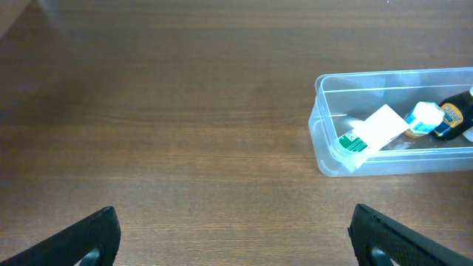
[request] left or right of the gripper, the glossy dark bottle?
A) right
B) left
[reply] A)
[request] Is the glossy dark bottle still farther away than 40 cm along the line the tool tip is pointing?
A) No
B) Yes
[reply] A)
